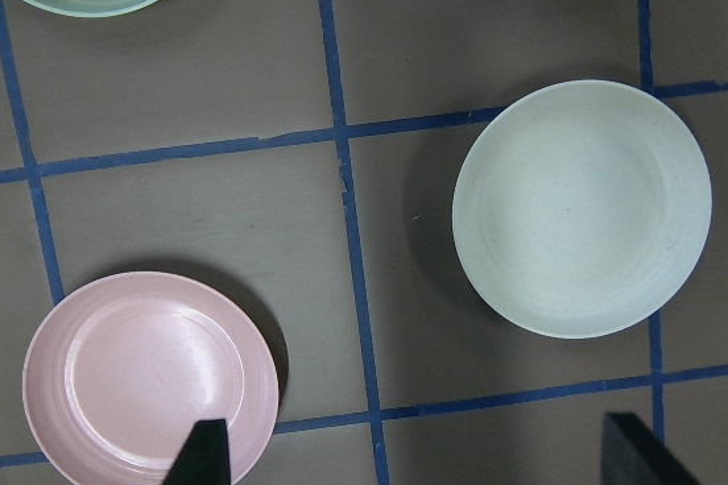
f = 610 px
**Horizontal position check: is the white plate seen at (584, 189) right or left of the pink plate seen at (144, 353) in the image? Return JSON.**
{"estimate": "right"}

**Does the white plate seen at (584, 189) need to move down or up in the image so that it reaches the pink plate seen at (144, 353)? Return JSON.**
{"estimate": "down"}

